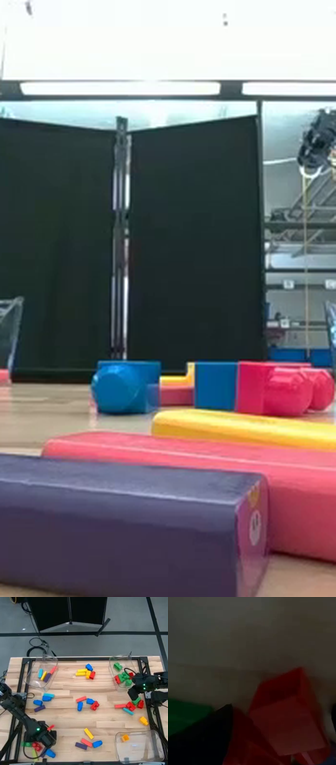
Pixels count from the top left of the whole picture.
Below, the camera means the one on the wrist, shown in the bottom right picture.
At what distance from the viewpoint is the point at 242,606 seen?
0.09 metres

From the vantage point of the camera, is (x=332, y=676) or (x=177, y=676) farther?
(x=177, y=676)

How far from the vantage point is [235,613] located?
91 mm

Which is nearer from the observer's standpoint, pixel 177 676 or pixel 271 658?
pixel 271 658

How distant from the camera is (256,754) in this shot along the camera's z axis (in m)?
0.11

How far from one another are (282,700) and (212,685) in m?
0.07

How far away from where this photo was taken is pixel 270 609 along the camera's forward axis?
0.08 m

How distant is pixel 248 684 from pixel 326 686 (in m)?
0.05

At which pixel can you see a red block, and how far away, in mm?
[283,708], 78 mm

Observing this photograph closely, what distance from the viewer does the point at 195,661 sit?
0.12m

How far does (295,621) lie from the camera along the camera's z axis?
83 mm

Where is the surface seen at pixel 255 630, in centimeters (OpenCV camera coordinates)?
(0.2, -3.0, 9.2)

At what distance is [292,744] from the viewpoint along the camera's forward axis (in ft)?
0.29

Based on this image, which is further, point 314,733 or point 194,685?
point 194,685

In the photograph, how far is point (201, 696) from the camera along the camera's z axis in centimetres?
13.2

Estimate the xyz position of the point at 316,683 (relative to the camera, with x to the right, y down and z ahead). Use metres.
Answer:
(0.041, 0.001, 0.097)

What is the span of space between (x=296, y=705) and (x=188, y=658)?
3.26 inches

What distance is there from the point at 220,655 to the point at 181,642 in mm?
28
